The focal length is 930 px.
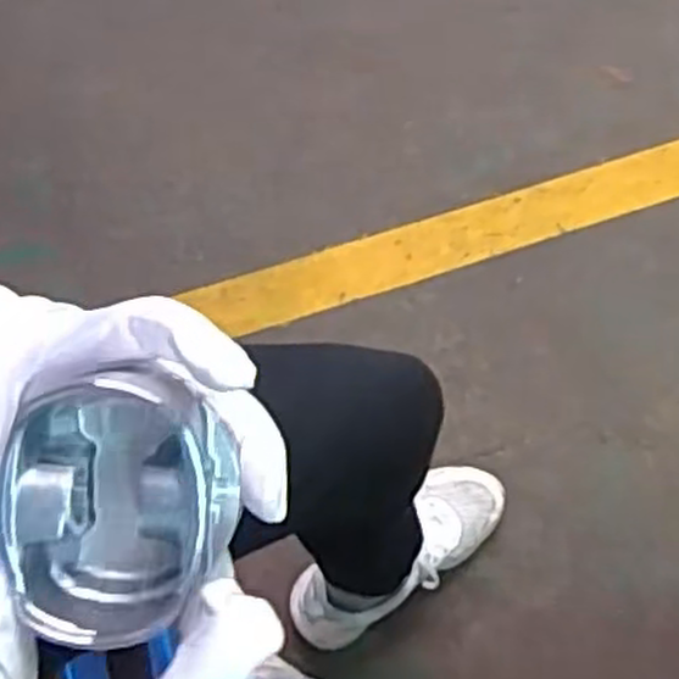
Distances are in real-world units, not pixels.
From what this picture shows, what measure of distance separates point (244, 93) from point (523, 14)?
16.96 inches

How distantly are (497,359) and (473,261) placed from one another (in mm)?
128

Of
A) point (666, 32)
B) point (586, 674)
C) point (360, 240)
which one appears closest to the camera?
point (586, 674)

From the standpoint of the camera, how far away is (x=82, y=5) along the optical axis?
1332mm

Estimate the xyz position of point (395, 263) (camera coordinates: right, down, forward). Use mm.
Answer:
(70, -96, 1171)

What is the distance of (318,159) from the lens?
122.8 centimetres

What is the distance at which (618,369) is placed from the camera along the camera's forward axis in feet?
3.806

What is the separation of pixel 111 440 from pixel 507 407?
87.7 cm

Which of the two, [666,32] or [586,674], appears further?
[666,32]

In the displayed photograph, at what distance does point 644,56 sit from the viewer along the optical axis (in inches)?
51.18

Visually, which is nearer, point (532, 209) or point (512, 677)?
point (512, 677)

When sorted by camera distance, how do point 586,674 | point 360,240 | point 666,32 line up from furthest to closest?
point 666,32 > point 360,240 > point 586,674

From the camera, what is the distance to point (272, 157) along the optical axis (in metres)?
1.213

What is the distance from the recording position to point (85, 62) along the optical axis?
1.271 metres

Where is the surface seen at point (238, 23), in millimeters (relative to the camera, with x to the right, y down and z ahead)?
(-148, -463, 1322)

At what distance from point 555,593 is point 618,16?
2.627 ft

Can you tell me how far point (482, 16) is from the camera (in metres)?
1.335

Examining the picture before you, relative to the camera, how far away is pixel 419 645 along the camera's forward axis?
3.531ft

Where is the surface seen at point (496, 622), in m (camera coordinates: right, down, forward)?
(0.173, 0.311, 1.074)

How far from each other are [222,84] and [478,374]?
52.6 centimetres

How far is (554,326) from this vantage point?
1.177 m

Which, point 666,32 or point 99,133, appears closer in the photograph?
point 99,133

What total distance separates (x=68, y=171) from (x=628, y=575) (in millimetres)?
824
